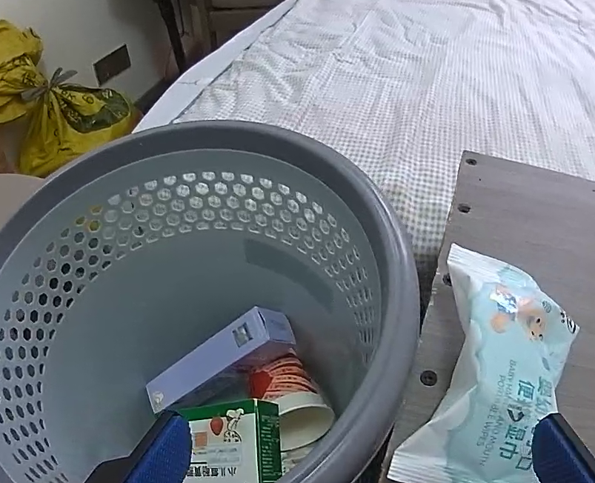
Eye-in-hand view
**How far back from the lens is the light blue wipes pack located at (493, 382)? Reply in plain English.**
14.8 centimeters.

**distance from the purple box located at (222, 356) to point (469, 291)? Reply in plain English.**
The distance is about 24.7 centimeters.

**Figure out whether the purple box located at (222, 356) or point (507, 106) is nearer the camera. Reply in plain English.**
Going with the purple box located at (222, 356).

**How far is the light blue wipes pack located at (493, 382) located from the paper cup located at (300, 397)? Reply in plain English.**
Somewhere around 24.3 centimeters.

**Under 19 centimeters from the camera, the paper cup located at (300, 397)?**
nope

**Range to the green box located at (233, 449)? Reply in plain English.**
I'd say 32.1 centimeters.

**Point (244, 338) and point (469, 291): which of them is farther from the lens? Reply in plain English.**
Farther: point (244, 338)

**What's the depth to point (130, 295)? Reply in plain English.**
Roughly 35.5 centimeters from the viewpoint.

